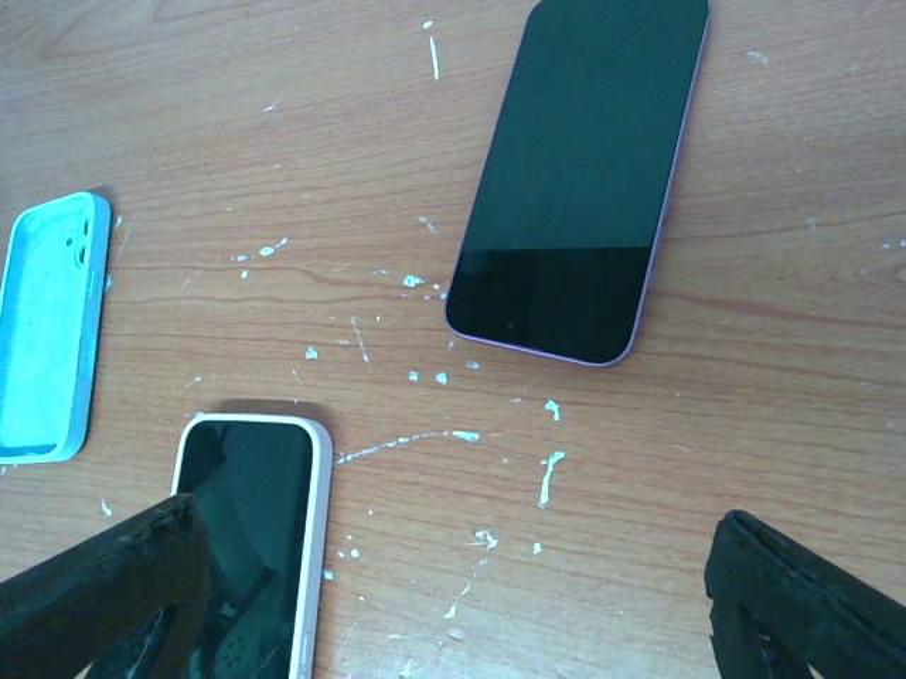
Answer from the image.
### To bring the light blue case at pixel [51, 290] to the phone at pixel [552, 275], is the motion to the right or to the left in the image?
Right

### With a forward move of 20 inches, do the fingertips end up beyond where they'd be level with the light blue case at pixel [51, 290]? (yes/no)
Yes

### If the light blue case at pixel [51, 290] stays put, does the phone need a nudge closer to the camera or farther from the camera to meet it?
Farther

